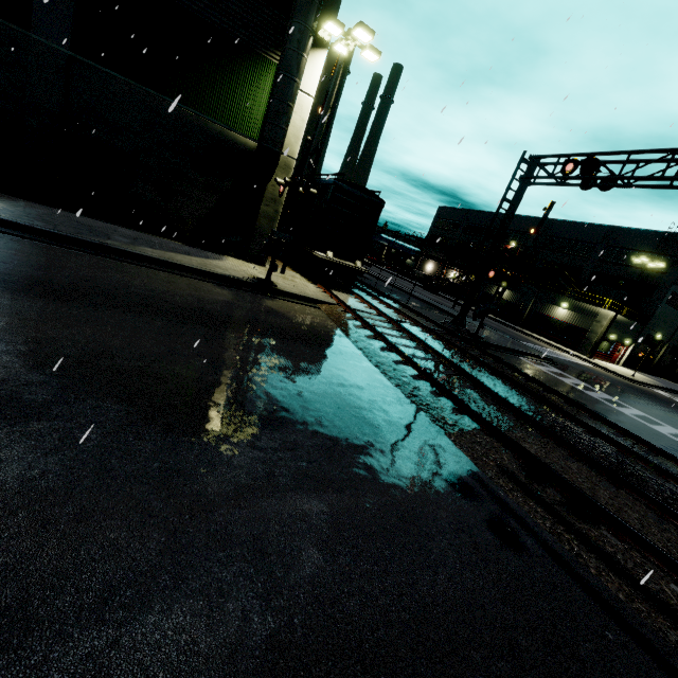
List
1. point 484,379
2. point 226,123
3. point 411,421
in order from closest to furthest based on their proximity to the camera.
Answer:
point 411,421 < point 484,379 < point 226,123

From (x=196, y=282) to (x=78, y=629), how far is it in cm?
964

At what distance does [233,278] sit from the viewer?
1174cm

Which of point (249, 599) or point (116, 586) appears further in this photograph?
point (249, 599)

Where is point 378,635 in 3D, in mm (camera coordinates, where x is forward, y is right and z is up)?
(2719, 319, -2375)

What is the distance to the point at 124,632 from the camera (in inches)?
86.3

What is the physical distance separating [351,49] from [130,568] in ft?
57.3

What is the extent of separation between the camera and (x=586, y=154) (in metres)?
13.8

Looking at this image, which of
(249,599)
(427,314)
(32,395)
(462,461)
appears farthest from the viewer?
(427,314)

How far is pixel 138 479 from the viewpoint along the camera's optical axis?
3289mm

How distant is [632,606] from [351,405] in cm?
443

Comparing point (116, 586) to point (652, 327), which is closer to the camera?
point (116, 586)

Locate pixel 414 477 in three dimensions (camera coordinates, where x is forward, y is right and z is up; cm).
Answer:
(491, 110, -200)

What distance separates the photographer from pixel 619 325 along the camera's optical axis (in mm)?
34875

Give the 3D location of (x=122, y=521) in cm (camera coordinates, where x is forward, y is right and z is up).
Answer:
(285, -182, -154)

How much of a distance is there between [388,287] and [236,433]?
1244 inches

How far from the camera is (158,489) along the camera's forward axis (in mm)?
3258

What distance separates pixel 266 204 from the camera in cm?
1521

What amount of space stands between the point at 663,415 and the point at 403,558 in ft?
72.2

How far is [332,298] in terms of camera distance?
14664 mm

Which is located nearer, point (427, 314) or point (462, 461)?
point (462, 461)

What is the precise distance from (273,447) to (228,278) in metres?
8.57

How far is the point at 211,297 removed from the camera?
9.70 m
